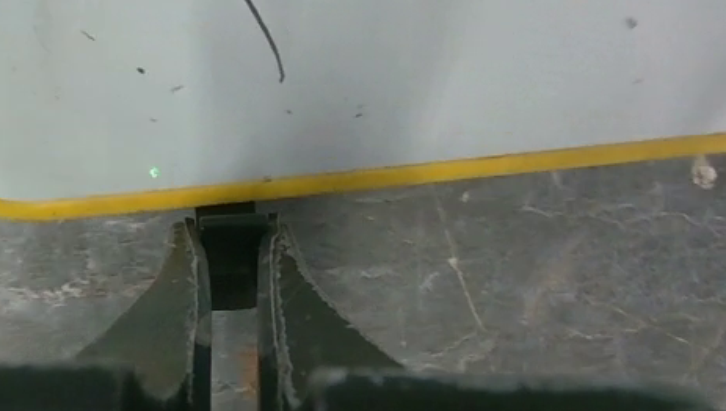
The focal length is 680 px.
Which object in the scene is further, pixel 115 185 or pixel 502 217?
pixel 502 217

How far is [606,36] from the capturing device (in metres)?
0.122

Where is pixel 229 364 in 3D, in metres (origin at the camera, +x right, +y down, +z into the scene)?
(-0.015, 0.018, 0.076)

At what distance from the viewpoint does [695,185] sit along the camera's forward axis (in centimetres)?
19.3

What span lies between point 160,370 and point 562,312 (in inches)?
5.45

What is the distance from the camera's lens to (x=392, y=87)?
0.400ft

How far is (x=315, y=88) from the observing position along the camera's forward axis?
4.70 inches

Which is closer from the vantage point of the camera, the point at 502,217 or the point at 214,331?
the point at 214,331

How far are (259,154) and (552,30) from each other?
0.056m

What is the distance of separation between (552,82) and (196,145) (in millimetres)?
65

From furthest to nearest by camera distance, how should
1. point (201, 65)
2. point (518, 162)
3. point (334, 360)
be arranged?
1. point (518, 162)
2. point (201, 65)
3. point (334, 360)

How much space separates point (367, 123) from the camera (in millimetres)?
127

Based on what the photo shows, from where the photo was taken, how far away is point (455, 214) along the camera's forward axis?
0.584ft

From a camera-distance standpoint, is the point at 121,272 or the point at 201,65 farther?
the point at 121,272

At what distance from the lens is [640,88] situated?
13.2 cm

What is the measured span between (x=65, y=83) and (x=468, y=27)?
0.226ft

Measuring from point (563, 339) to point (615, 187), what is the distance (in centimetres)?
4.2

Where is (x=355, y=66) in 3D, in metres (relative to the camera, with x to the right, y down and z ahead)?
(-0.002, -0.024, 0.118)

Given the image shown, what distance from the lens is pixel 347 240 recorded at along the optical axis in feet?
0.564

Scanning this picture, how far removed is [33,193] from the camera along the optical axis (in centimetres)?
12.6

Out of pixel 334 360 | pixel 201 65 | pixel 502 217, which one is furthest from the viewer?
pixel 502 217

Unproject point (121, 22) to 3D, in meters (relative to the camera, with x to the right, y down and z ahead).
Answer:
(-0.039, -0.029, 0.103)

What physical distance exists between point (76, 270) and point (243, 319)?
0.275ft
